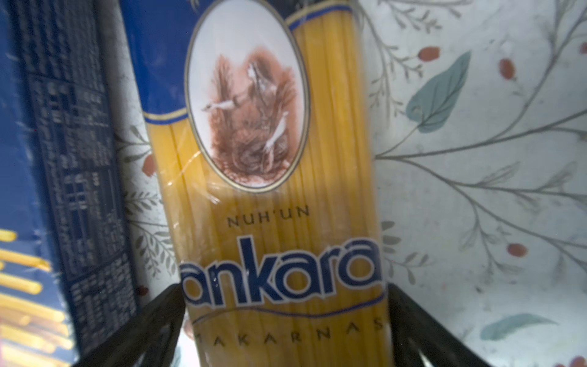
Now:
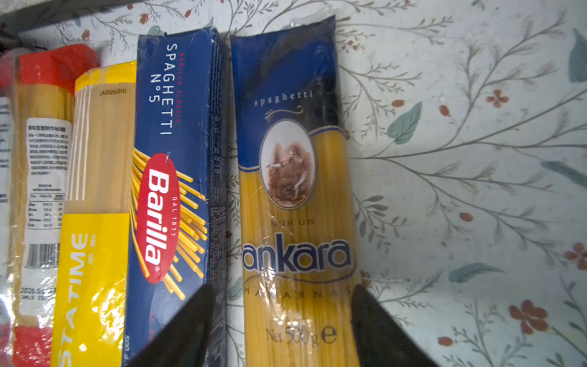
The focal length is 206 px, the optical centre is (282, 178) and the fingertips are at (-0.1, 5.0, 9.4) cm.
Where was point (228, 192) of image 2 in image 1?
[131, 222]
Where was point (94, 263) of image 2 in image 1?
out of view
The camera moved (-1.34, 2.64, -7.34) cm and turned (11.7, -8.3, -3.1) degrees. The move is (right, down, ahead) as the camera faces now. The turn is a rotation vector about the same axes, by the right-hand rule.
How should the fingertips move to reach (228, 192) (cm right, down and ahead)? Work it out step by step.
Same point in image 1: (131, 222)
Lens distortion: small
Without the rotation = (131, 222) rotated by (-11.7, 8.3, 3.1) degrees = (162, 255)
Shift in x = 162 - 228 = -66 px
Pixels from centre = 162 - 282 = -120 px
Depth = (focal length * move right - pixels from centre * move ahead) / shift = (206 * (-1.34) - (-120) * (-7.34)) / (-66) = (-276.04 - 880.8) / (-66) = -1156.84 / (-66) = 17.5 cm
Right of the camera = (x - centre x) * depth / focal length = (228 - 282) * 17.5 / 206 = -4.6 cm
Down from the camera = (y - centre y) * depth / focal length = (192 - 178) * 17.5 / 206 = 1.2 cm
Offset = (right, down, depth) - fingertips = (-4.6, 1.2, 17.5) - (-0.1, 5.0, 9.4) = (-4.5, -3.8, 8.1) cm
Between the fingers? no
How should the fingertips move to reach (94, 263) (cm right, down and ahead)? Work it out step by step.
Same point in image 1: out of view, so can't triangulate
Depth ≈ 16.6 cm
Right of the camera ≈ -15.3 cm
Down from the camera ≈ 6.4 cm
Offset = (right, down, depth) - fingertips = (-15.3, 6.4, 16.6) - (-0.1, 5.0, 9.4) = (-15.2, 1.4, 7.2) cm
Between the fingers? no
